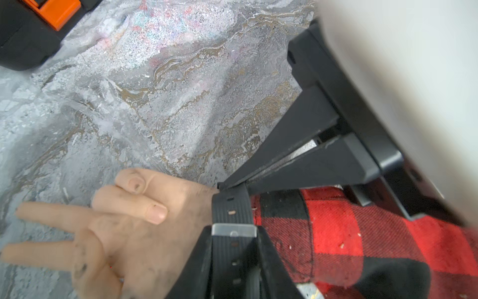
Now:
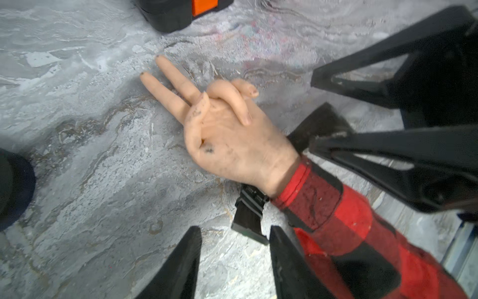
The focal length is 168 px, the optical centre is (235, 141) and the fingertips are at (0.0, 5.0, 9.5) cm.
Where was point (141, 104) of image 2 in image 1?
[40, 171]
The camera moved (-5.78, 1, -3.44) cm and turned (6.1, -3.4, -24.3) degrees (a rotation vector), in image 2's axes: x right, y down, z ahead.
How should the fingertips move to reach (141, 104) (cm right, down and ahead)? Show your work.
Same point in image 1: (40, 171)
Lens distortion: small
With the camera's turn undone = (40, 171) rotated by (-6.1, 3.4, 24.3) degrees = (63, 110)
Parallax in x = 63 - 141 = -78 px
Pixels from centre = 63 - 235 = -172 px
Depth = (focal length * move right - pixels from centre * move ahead) / parallax = (168 * (-5.78) - (-172) * (-3.44)) / (-78) = (-971.04 - 591.68) / (-78) = -1562.72 / (-78) = 20.0 cm
Right of the camera: about -11.2 cm
Down from the camera: about -4.2 cm
From the fingertips = (right, down, depth) - fingertips = (-11.2, -4.2, 20.0) - (0.0, 5.0, 9.5) = (-11.2, -9.2, 10.5) cm
Between the fingers? no
